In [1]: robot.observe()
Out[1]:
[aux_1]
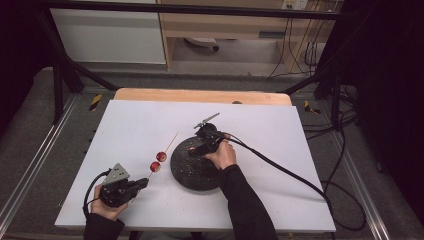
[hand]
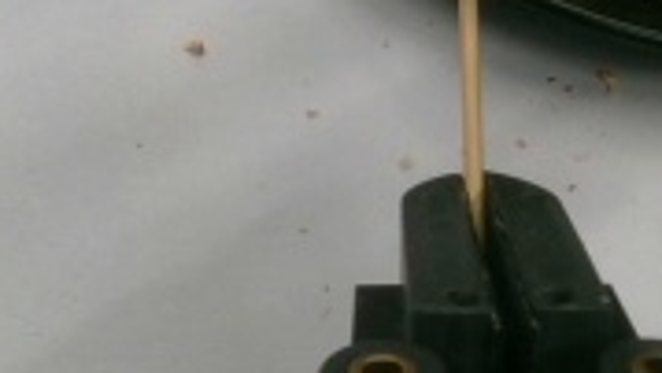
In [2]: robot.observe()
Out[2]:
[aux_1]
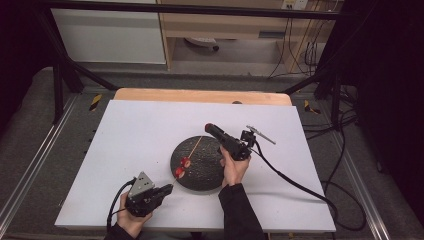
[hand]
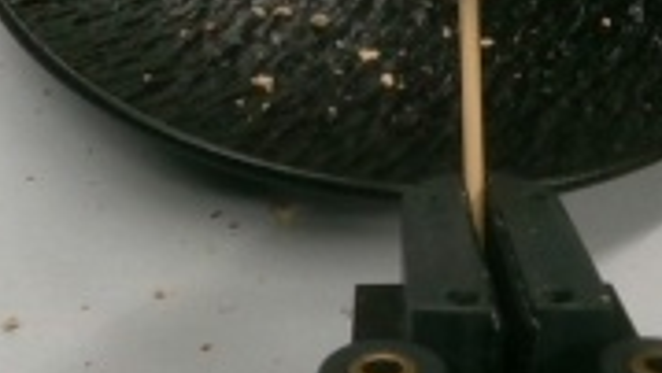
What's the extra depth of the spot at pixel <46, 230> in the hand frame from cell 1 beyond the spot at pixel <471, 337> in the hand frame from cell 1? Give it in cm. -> 8.3 centimeters
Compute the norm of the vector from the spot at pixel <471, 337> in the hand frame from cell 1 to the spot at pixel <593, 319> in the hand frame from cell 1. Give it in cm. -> 1.2 centimeters
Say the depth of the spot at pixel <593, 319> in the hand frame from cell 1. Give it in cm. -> 7.4 centimeters
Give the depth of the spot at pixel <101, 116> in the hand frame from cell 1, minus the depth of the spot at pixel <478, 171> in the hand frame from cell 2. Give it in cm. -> 7.0 centimeters
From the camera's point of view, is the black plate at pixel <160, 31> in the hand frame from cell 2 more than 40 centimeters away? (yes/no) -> no
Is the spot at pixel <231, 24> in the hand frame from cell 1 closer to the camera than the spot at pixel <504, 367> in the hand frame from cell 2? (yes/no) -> no
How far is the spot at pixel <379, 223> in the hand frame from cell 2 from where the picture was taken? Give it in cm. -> 17.4 centimeters
